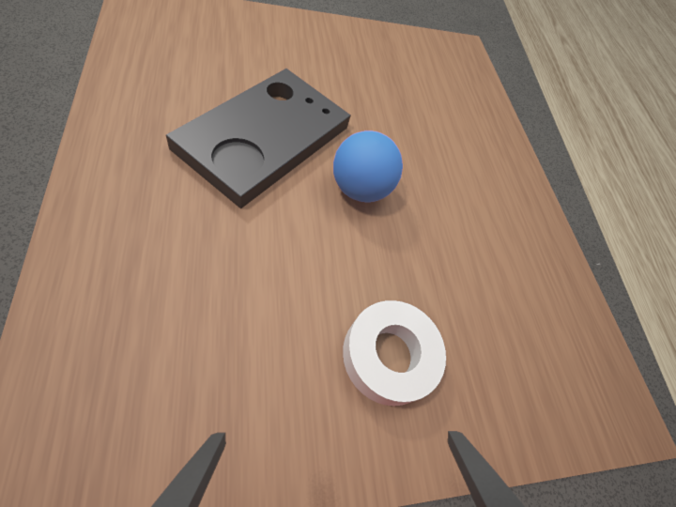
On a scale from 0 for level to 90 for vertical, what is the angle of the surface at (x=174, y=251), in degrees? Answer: 0°
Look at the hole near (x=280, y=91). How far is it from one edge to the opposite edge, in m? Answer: 0.025 m
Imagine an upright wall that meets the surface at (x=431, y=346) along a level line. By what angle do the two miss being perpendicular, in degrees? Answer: 0°
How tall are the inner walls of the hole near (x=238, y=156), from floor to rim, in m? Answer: 0.005 m
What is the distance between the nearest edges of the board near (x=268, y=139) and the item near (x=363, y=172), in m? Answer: 0.027 m
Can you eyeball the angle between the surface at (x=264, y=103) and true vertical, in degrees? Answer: 90°
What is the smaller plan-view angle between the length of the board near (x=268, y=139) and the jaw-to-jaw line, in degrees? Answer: 51°
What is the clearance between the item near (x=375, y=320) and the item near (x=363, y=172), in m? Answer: 0.085 m
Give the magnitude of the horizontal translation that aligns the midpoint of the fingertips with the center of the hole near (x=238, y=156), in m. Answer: 0.215 m
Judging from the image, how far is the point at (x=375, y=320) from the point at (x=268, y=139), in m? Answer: 0.176 m
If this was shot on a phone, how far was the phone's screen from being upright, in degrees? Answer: 58°
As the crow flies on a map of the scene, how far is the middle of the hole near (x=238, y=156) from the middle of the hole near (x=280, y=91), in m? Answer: 0.091 m
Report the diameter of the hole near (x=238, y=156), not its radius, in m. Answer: 0.041 m
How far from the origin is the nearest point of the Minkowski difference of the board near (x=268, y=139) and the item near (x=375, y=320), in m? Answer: 0.125 m
